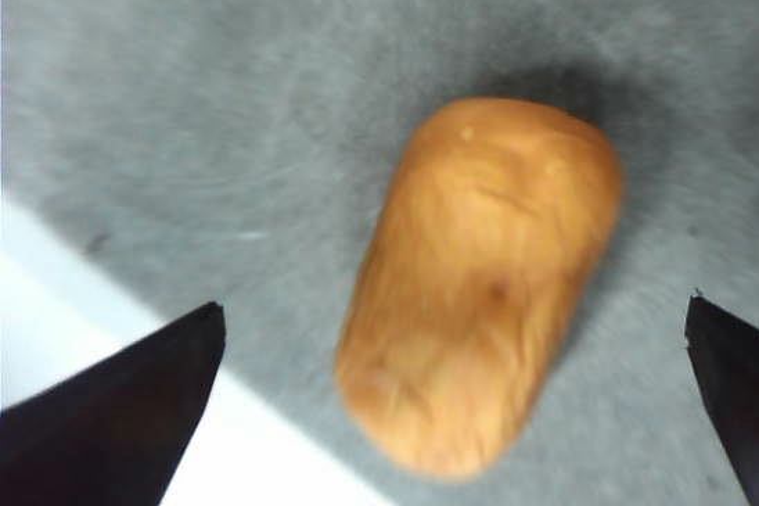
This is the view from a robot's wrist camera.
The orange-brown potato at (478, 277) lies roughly 1.4 cm from the fingertips.
